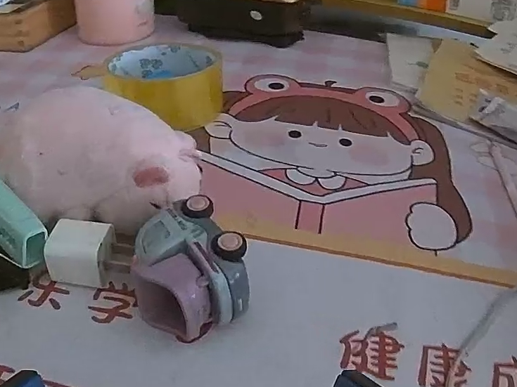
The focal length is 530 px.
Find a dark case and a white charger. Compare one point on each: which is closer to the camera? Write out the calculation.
Dark case: pixel (247, 4), depth ≈ 48.3 cm
White charger: pixel (79, 260), depth ≈ 24.9 cm
Depths: 24.9 < 48.3
Answer: white charger
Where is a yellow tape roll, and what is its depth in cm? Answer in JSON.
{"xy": [167, 81], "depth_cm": 34.7}
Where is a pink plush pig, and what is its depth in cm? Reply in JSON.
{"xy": [100, 159], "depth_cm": 24.9}
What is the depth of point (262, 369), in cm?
22.3
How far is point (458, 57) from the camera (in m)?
0.450
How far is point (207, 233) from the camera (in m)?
0.232
